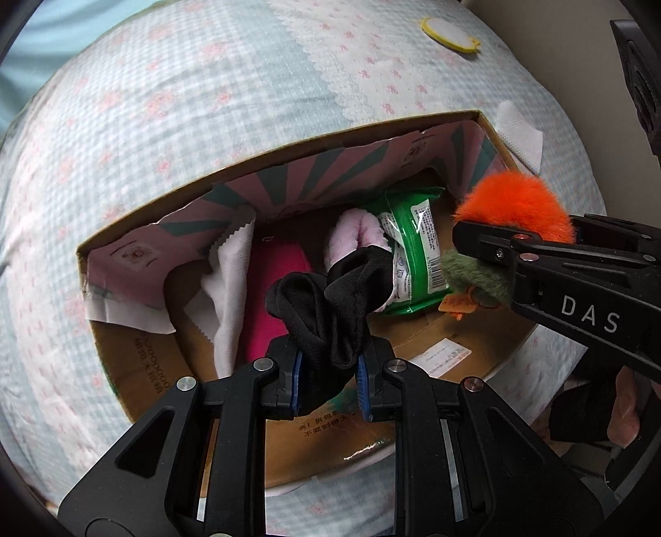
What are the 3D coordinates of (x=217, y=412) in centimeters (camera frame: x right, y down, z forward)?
(-3.5, 5.0, 6.2)

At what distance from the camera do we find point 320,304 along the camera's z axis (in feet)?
0.30

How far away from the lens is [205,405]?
61 mm

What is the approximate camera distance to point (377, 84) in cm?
26.0

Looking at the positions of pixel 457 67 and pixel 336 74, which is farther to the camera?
pixel 457 67

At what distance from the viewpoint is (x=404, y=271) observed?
191mm

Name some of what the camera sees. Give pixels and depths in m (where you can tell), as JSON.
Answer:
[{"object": "white folded cloth", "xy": [518, 136], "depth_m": 0.281}, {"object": "black cloth", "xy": [330, 305], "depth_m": 0.093}, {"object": "green wipes pack", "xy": [413, 252], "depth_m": 0.186}, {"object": "magenta cloth", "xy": [266, 274], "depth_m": 0.169}, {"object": "open cardboard box", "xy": [123, 371]}, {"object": "yellow embroidery hoop", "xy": [448, 30]}]

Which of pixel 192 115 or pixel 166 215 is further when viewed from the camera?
pixel 192 115

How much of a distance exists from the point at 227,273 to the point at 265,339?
5.1 centimetres

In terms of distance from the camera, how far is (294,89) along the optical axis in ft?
0.80

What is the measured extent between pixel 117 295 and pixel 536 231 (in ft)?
0.79

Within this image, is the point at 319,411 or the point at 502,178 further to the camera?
the point at 319,411

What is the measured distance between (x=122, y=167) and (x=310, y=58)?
26.2 cm

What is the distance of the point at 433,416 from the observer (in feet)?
0.17

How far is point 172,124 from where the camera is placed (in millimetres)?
217

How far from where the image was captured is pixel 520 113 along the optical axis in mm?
294

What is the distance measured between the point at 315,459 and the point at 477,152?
0.25m

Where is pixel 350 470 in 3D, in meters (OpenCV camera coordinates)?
(0.011, 0.124, 0.105)
